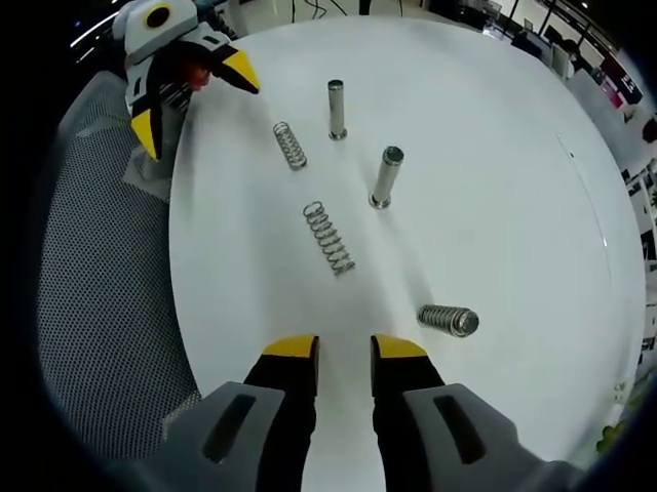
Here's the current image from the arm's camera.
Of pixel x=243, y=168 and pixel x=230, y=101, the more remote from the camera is pixel x=230, y=101.
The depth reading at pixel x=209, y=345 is 0.140 metres.
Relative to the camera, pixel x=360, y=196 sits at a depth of 0.166 metres.
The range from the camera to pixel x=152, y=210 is 0.177 metres.
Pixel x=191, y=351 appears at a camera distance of 0.139 metres.
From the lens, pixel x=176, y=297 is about 0.151 metres away.
